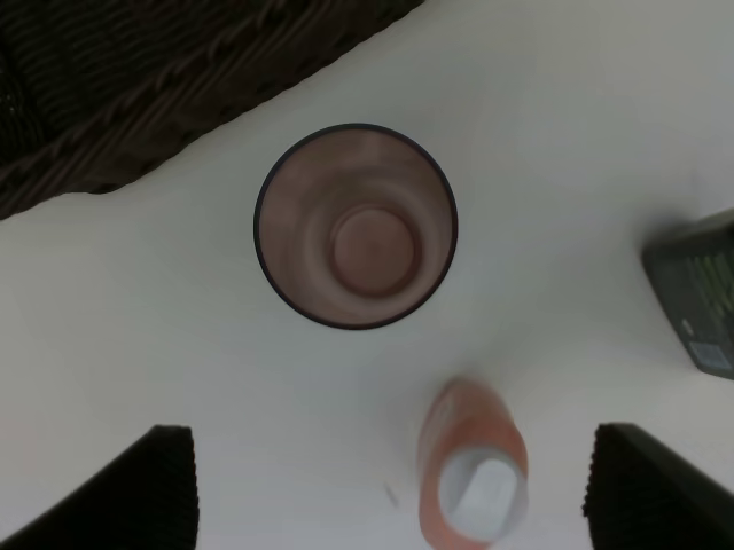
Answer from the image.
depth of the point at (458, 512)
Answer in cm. 22.5 centimeters
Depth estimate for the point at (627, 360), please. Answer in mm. 339 millimeters
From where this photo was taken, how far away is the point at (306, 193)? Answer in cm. 34.7 centimeters
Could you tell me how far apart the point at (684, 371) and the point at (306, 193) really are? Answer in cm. 20.2 centimeters
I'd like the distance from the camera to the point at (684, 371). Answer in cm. 33.8 centimeters
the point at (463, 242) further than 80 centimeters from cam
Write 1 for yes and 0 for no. 0
